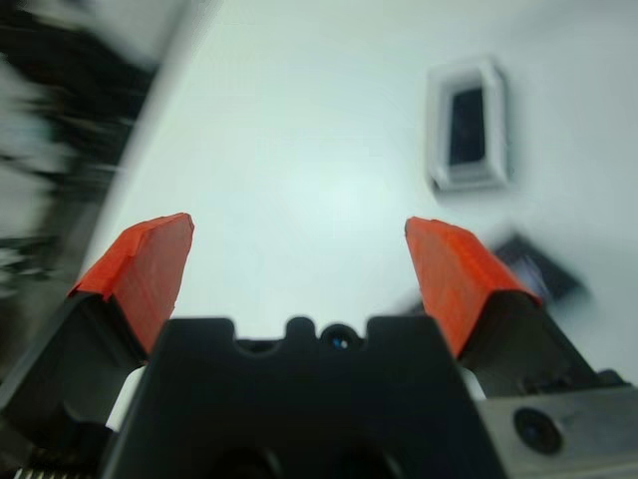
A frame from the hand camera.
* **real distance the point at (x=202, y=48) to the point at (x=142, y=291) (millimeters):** 668
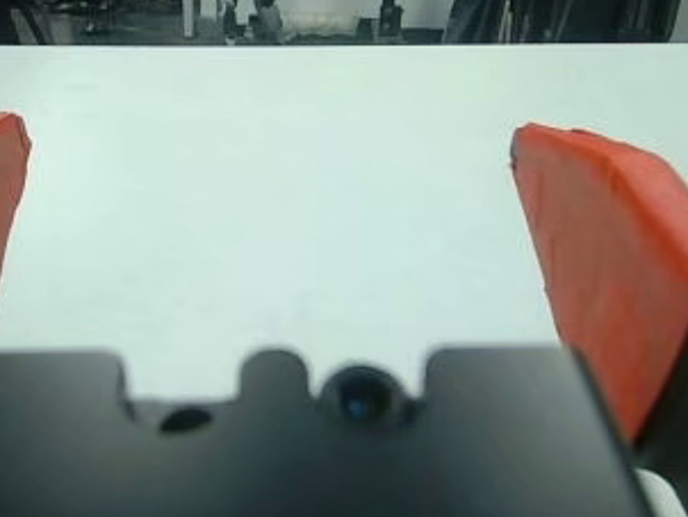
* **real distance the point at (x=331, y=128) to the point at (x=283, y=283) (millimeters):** 219
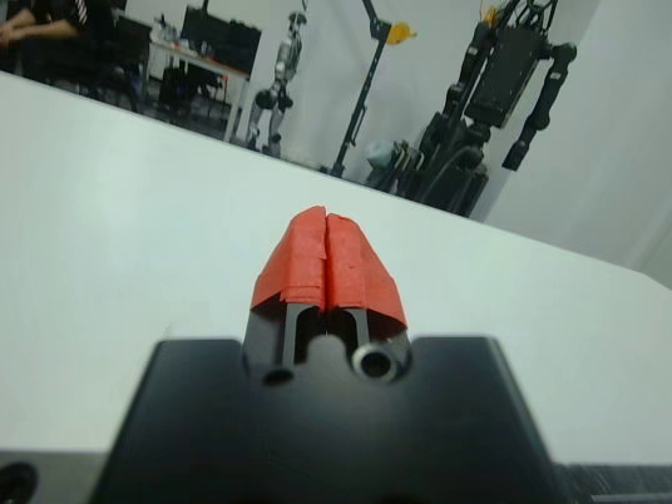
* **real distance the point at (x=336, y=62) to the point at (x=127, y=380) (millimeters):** 2909
